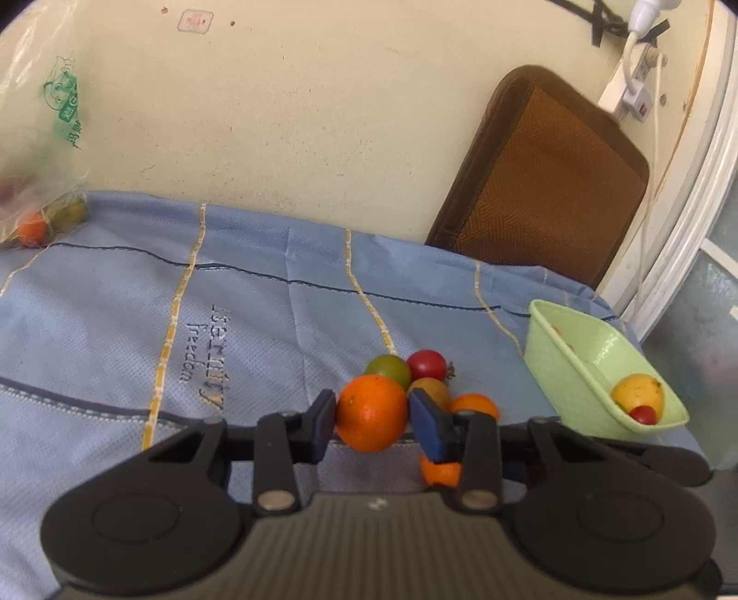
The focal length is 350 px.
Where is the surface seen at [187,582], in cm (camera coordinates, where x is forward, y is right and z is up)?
(3.4, -2.9, -4.0)

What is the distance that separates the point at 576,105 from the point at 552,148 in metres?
0.07

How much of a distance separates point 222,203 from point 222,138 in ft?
0.23

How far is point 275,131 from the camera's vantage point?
0.970 feet

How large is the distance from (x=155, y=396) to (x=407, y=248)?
1.009 ft

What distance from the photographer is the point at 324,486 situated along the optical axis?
5.75 inches

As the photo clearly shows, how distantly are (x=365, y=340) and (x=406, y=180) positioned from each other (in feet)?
0.68

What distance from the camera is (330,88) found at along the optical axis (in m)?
0.28

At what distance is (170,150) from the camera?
0.27 m

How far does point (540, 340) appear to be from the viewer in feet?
0.93

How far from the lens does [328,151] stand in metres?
0.32

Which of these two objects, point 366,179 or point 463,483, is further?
point 366,179

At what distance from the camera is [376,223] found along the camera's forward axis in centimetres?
39.0

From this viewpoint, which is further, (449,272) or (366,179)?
(449,272)

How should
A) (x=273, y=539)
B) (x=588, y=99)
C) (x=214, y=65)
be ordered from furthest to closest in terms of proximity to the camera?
1. (x=588, y=99)
2. (x=214, y=65)
3. (x=273, y=539)

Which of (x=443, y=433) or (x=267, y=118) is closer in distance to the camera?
(x=443, y=433)

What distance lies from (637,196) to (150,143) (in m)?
0.69

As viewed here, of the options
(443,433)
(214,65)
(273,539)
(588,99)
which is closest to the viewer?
(273,539)

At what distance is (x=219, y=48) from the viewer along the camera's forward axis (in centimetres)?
22.3

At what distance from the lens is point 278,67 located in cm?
25.4

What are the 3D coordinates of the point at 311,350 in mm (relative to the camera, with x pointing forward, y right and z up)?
(223, -44, -21)

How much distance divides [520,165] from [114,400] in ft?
1.44

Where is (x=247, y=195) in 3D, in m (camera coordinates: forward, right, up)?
(0.330, -0.137, 0.129)
